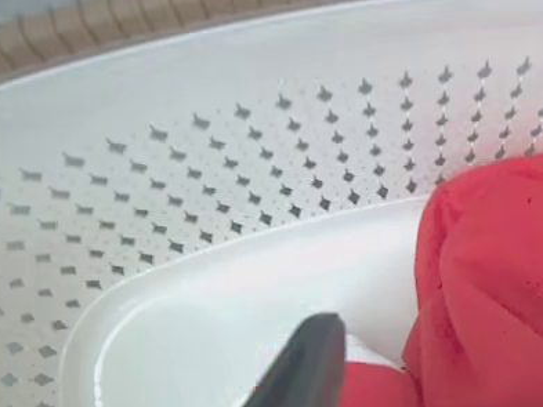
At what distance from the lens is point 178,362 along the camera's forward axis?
314 mm

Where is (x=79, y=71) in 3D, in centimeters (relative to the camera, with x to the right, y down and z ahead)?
(-4.7, -3.3, 20.6)

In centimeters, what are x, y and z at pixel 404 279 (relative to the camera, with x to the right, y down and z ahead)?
(5.5, 3.3, 29.8)

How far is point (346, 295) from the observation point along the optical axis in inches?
11.91

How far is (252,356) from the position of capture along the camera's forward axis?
309 mm

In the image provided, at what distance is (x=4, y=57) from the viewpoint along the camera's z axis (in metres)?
0.200

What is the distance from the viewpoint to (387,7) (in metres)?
0.193

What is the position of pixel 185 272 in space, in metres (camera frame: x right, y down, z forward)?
(-0.035, 0.031, 0.319)

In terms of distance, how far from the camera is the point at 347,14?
0.639 ft

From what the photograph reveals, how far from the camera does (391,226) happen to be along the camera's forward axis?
304 mm

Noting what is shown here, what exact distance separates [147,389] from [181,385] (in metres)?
0.014

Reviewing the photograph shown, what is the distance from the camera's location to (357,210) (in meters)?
0.307

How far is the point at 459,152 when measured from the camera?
0.271 metres
